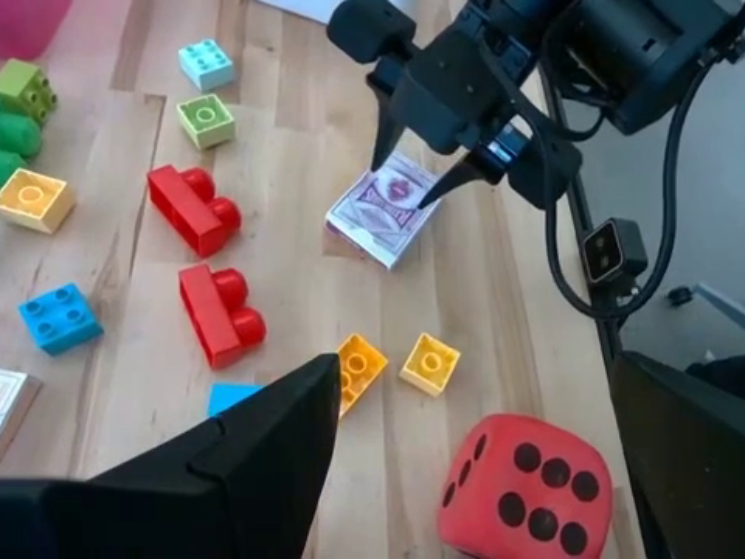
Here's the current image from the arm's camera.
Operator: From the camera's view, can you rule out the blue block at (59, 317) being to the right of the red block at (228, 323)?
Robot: yes
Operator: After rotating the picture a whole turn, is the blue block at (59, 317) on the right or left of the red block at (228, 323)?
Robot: left
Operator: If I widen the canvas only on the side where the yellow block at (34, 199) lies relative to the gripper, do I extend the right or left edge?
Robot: left
